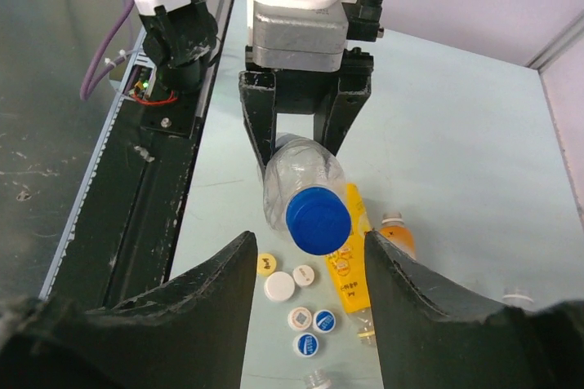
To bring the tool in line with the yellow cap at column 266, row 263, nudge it left.
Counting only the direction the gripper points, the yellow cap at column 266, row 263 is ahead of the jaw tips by 0.149 metres.
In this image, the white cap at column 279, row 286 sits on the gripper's left.
